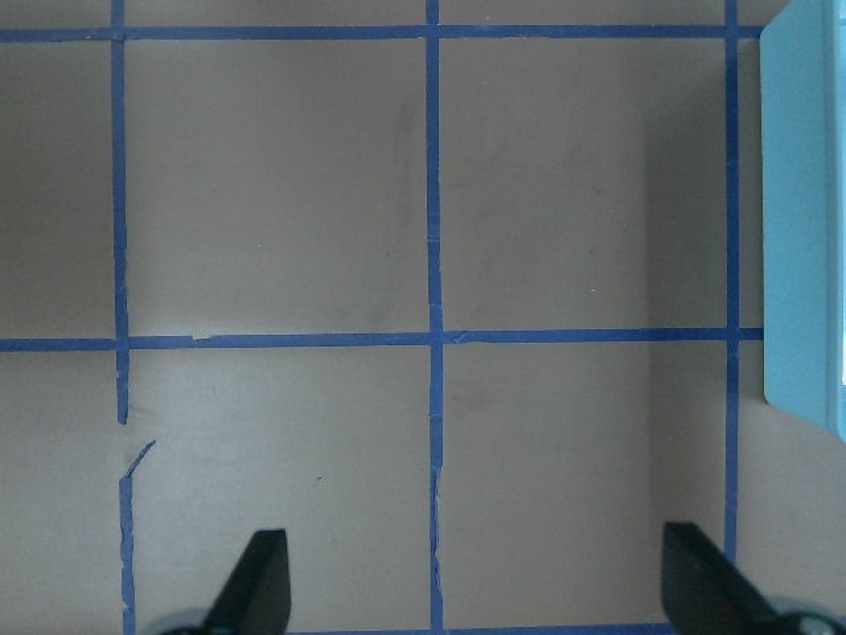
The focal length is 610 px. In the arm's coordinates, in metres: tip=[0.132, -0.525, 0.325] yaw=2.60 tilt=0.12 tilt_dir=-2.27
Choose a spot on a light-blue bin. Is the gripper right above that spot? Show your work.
Light-blue bin: pixel (803, 105)
Going straight down, the gripper lands at: (435, 402)
Offset right in the image ≈ 0.261 m
Offset up in the image ≈ 0.211 m
Image right, in the arm's axes = (cos(yaw), sin(yaw)) = (cos(2.60), sin(2.60)) = (-0.857, 0.516)
Image up, in the arm's axes = (-sin(yaw), cos(yaw)) = (-0.516, -0.857)
Move = offset right × image right + offset up × image up = 0.261 × (-0.857, 0.516) + 0.211 × (-0.516, -0.857) = (-0.333, -0.046) m
Goal = tip + move = (0.132, -0.525) + (-0.333, -0.046) = (-0.201, -0.571) m
Distance to move = √((-0.333)² + (-0.046)²) = 0.336 m
Lined up (within 0.02 m)? 0.336 ≥ 0.02, so no
